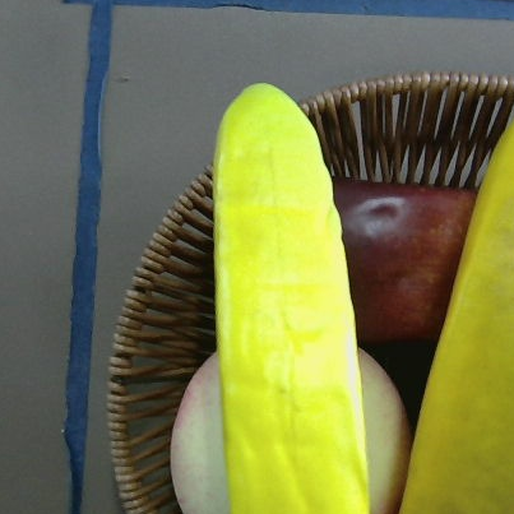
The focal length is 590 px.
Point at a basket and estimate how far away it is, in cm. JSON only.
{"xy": [420, 128], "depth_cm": 22.1}
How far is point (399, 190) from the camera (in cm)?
19.4
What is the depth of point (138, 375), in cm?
21.5
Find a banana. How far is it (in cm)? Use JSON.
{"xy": [285, 313], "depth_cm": 14.0}
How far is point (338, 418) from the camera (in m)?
0.134
